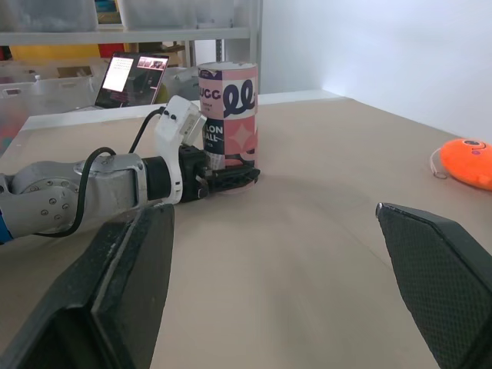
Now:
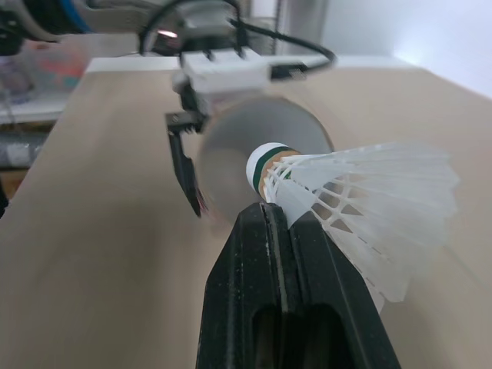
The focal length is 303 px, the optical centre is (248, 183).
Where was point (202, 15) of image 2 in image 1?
moved
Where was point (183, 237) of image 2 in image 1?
hidden
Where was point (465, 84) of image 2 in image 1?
[384, 108]
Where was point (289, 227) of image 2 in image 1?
moved
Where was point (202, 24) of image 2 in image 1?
moved
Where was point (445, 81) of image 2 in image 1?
[368, 106]
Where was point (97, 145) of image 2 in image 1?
hidden
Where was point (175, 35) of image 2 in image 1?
moved
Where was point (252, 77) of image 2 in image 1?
moved
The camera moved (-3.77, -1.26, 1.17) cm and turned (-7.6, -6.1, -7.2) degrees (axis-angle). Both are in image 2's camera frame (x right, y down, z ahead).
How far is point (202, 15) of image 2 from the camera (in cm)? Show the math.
In image 1: it moved, so can't triangulate
Depth by eye ≈ 23.3 cm
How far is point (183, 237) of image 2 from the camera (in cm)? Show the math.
In image 1: hidden, so can't triangulate
Depth by eye ≈ 24.9 cm
